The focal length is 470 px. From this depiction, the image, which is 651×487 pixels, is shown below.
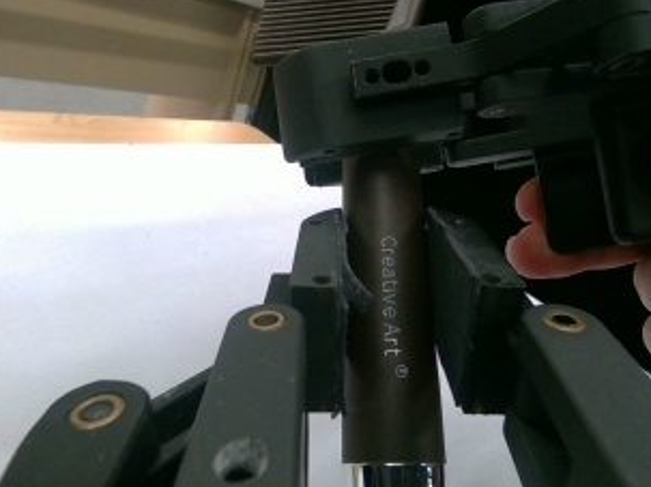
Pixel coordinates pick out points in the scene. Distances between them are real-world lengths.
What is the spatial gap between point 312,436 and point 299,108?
0.147 metres

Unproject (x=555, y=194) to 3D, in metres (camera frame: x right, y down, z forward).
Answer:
(0.069, -0.015, 0.138)

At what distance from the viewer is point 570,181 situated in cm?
13.7

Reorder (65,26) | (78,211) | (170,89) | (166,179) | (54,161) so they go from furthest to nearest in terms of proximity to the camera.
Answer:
(170,89) > (65,26) > (166,179) > (54,161) > (78,211)

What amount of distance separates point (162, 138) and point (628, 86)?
42.2 centimetres

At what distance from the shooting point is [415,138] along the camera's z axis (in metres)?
0.087

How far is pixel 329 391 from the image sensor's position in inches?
3.07

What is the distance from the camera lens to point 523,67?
0.289 ft

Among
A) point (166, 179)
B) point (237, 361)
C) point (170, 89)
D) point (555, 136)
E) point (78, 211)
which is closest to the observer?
point (237, 361)

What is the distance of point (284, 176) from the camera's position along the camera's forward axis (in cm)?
40.5

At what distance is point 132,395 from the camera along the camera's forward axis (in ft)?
0.200

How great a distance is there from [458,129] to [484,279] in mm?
30

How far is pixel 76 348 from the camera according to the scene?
19.1cm

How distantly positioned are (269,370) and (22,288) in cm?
19.4

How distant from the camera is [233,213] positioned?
0.326 meters

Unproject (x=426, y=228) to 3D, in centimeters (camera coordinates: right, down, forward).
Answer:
(2.2, -0.3, 9.9)

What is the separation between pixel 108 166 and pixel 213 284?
137mm

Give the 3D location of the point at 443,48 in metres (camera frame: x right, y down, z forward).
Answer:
(0.021, -0.035, 0.083)

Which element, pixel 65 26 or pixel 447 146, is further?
pixel 65 26

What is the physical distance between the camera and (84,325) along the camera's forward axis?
0.662ft

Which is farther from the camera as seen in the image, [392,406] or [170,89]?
[170,89]

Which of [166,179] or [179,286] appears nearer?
[179,286]

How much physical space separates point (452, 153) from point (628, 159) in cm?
5.3
